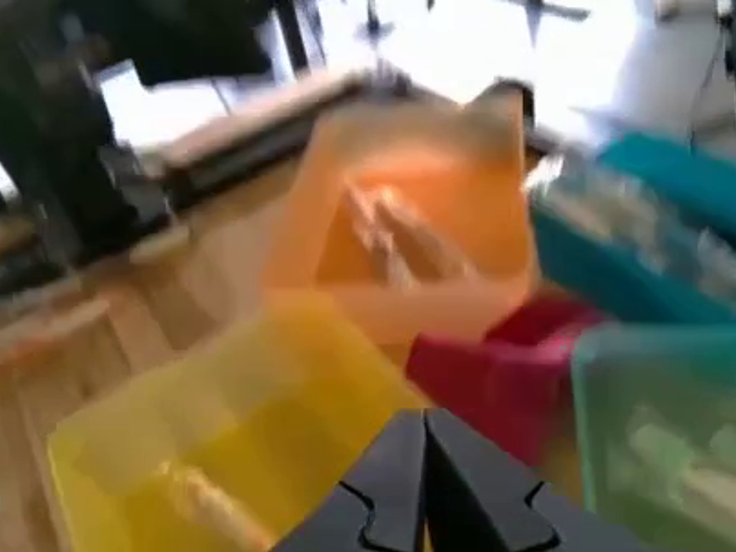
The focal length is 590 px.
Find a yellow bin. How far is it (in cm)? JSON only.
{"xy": [230, 434], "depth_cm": 40.1}
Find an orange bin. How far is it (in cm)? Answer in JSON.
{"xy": [438, 152], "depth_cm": 57.2}
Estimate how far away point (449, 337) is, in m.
0.364
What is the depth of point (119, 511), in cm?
36.6
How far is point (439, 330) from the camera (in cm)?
40.0
